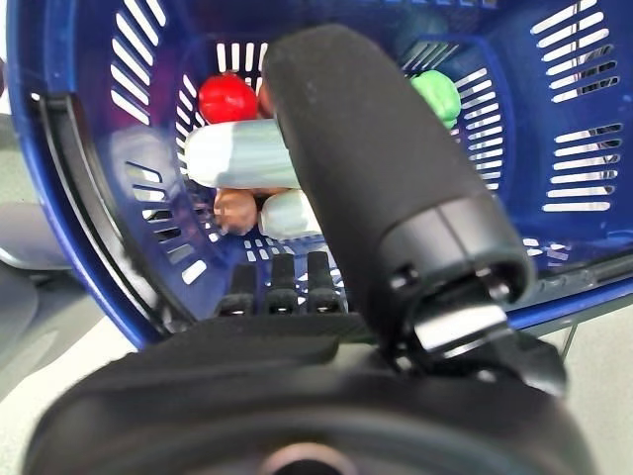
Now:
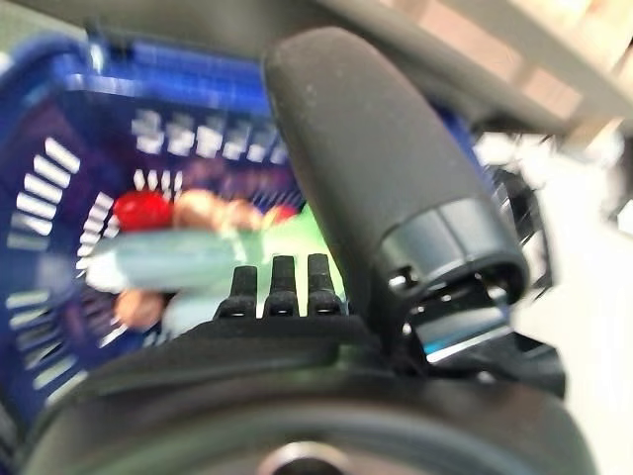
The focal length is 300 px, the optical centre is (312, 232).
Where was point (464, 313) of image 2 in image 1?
moved
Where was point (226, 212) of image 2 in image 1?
hidden
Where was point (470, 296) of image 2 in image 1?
on the gripper
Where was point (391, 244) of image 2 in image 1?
moved
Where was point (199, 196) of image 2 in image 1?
hidden
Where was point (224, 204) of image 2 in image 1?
hidden
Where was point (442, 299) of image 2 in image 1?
on the gripper
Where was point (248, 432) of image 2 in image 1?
on the gripper
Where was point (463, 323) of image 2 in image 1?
moved
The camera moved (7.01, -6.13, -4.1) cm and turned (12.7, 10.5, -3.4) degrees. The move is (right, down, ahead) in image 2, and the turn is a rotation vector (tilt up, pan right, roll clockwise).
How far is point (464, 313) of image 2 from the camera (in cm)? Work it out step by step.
Match in image 1: it moved, so can't triangulate
Depth ~ 5.7 cm
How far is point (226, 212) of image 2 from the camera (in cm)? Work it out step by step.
Match in image 1: hidden, so can't triangulate
Depth ~ 43.6 cm
